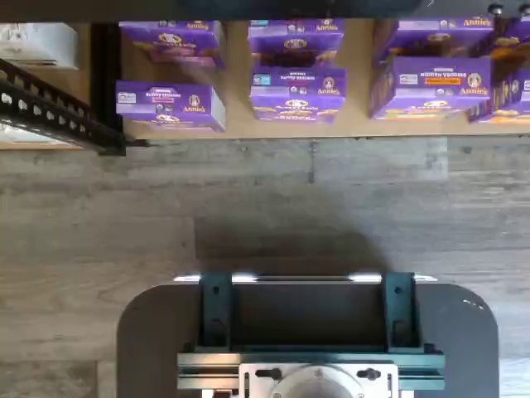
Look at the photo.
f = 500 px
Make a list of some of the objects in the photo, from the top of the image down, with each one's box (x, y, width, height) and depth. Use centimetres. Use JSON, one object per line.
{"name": "purple Annie's box", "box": [373, 17, 121, 45], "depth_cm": 73.5}
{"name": "purple Annie's box", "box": [476, 17, 54, 44], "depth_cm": 77.1}
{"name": "purple Annie's box", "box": [248, 19, 96, 48], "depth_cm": 73.6}
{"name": "purple Annie's box", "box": [119, 21, 105, 46], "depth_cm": 77.6}
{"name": "white box", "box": [0, 23, 79, 46], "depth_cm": 78.8}
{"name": "purple Annie's box", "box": [370, 56, 120, 63], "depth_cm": 71.8}
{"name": "purple Annie's box", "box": [250, 67, 96, 57], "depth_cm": 72.8}
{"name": "purple Annie's box", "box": [467, 69, 63, 55], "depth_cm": 76.8}
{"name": "purple Annie's box", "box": [116, 80, 109, 52], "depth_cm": 73.0}

